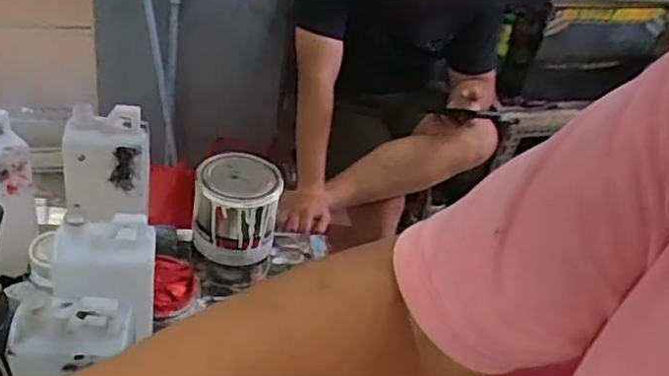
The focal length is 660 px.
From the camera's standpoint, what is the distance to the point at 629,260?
0.289 metres

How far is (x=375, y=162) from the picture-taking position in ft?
5.340

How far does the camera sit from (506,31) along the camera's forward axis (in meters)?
2.117

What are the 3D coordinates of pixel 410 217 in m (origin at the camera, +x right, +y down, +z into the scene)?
(0.254, 0.105, 2.381)

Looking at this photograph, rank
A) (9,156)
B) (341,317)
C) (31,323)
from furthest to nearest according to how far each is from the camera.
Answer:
(9,156)
(31,323)
(341,317)

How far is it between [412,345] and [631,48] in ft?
7.292

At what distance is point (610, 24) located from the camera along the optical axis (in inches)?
87.33

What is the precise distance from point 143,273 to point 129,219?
5.0 centimetres

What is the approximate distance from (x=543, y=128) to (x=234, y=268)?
158.0 centimetres

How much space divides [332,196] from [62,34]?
115.0 centimetres

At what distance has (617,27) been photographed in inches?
87.85

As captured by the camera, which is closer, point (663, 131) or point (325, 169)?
point (663, 131)

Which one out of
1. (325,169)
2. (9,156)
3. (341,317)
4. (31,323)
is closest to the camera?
(341,317)

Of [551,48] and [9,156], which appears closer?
[9,156]

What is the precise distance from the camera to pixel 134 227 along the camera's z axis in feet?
1.930

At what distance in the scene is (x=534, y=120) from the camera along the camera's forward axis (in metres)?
2.190

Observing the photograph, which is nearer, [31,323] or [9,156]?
[31,323]

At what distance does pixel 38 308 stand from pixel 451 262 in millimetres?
329

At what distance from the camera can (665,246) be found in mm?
277

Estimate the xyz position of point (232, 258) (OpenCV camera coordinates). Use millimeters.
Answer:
(-135, 92, 844)

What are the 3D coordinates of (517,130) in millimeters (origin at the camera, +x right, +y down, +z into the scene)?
(557, -177, 2174)

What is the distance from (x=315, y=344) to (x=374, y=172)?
131.9 cm

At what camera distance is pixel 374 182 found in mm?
1606
